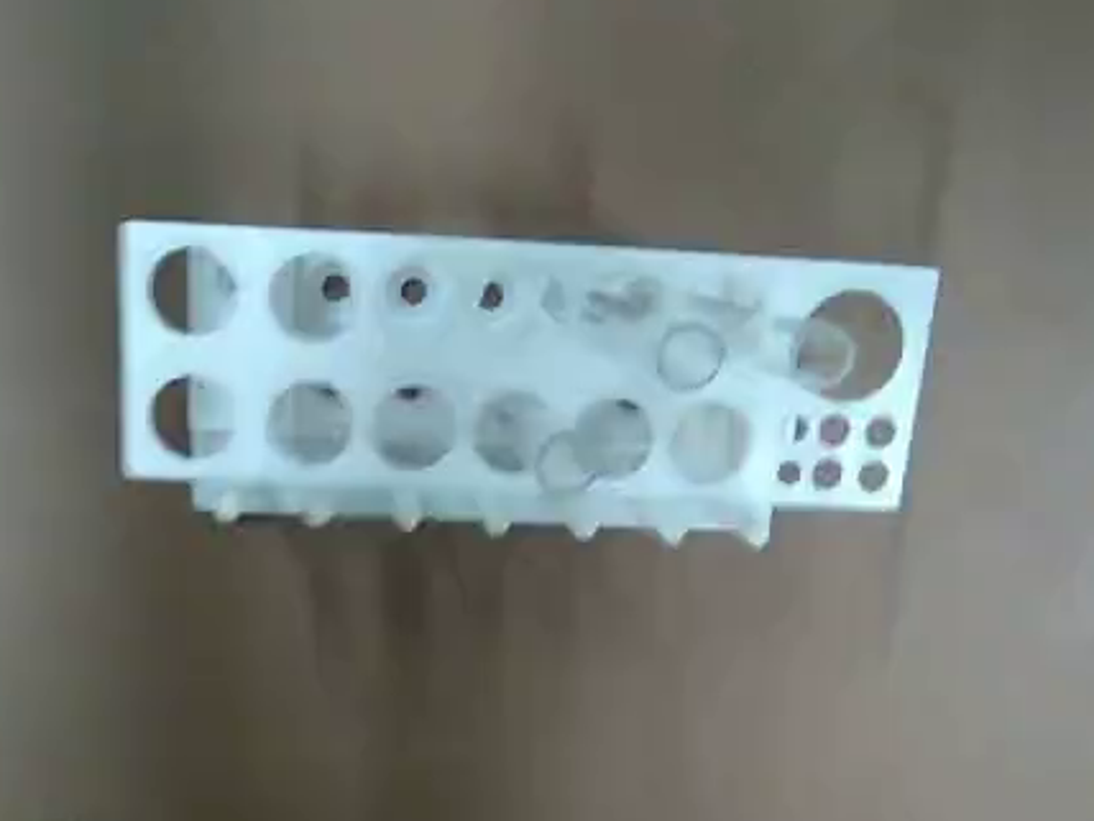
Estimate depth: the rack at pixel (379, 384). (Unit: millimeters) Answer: 271
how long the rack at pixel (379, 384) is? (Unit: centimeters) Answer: 22.3
